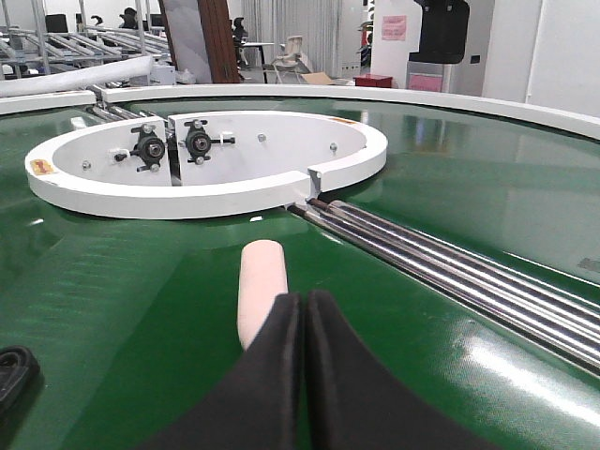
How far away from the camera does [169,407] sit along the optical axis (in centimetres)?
32.2

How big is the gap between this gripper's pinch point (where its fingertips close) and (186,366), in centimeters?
27.2

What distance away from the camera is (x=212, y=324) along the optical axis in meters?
0.408

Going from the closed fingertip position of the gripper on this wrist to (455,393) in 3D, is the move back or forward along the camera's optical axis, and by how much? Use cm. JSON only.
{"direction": "forward", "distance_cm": 21.3}

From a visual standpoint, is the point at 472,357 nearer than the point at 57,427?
No

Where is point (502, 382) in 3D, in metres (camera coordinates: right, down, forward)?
(0.146, 0.128, 0.344)

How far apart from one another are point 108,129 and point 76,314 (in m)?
0.632

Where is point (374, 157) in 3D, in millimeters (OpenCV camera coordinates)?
(118, -84, 766)

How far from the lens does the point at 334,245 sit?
0.552m

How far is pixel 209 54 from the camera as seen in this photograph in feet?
6.536

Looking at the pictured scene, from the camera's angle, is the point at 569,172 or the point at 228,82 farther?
the point at 228,82

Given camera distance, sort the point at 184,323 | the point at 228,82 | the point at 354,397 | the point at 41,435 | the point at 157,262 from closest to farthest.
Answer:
the point at 354,397, the point at 41,435, the point at 184,323, the point at 157,262, the point at 228,82

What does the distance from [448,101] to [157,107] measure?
909 mm

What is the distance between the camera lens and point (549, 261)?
1.726 feet

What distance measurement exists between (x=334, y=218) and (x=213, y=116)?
1.976 feet

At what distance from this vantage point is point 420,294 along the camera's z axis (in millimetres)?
453

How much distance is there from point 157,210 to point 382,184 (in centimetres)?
36.5

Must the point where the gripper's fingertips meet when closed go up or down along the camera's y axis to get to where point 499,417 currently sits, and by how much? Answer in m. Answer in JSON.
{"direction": "down", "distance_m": 0.110}

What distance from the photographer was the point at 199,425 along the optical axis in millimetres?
64

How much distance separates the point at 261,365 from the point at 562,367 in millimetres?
358

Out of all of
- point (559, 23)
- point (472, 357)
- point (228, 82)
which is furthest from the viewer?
point (559, 23)

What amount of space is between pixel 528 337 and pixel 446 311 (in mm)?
68

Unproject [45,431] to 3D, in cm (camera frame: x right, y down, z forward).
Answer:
(-16.8, 14.6, 30.3)

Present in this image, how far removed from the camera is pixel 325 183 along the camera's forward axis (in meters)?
0.687

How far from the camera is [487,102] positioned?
137.4 cm

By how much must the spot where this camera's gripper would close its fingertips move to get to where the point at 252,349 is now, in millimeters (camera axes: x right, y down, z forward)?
(-10, -4, -34)
